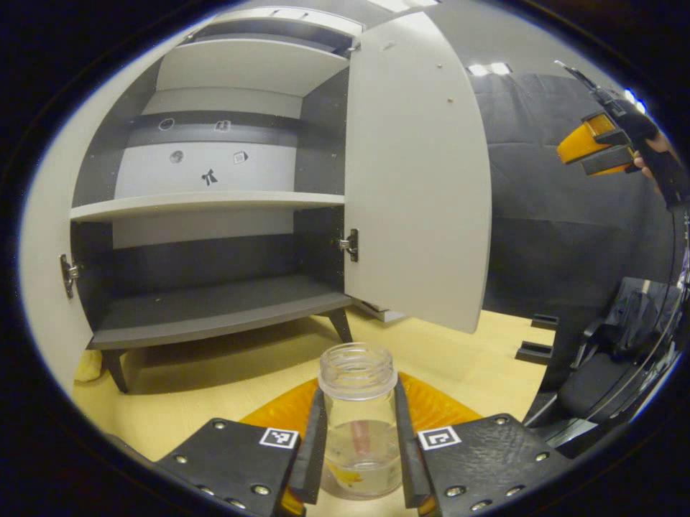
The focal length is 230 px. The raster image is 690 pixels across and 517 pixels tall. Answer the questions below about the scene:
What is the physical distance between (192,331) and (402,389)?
12.08 inches

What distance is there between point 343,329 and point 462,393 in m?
0.281

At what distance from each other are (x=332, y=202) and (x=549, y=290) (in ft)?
2.938

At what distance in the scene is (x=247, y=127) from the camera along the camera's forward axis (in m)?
0.505

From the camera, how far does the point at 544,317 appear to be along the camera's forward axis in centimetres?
42.8

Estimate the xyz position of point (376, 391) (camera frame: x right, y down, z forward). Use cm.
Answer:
(1.6, 7.8, 9.9)

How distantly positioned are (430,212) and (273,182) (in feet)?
1.554

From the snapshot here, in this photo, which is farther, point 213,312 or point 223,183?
point 223,183

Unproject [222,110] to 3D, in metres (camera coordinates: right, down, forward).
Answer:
(-0.349, -0.470, 0.446)

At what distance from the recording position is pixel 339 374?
0.105 m

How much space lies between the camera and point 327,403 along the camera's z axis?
101mm

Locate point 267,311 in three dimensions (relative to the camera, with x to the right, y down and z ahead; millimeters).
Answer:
(-133, 102, 368)

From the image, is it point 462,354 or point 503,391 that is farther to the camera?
point 462,354

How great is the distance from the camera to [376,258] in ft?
1.196

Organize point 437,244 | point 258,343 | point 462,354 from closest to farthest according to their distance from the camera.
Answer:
1. point 437,244
2. point 462,354
3. point 258,343

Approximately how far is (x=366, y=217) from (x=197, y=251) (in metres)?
0.417

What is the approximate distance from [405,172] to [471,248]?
0.153 m

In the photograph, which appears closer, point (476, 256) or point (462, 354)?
point (476, 256)

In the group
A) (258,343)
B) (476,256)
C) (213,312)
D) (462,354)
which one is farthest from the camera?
(258,343)

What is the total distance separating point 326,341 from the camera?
1.630ft

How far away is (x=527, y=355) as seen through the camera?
310 mm

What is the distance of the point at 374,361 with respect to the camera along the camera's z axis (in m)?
0.115

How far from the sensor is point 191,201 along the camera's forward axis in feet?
0.831
